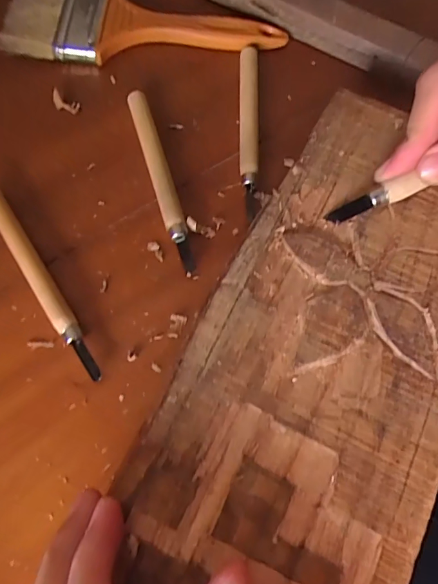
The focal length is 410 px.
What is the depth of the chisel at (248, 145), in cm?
26.1
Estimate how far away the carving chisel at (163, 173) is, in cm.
24.4
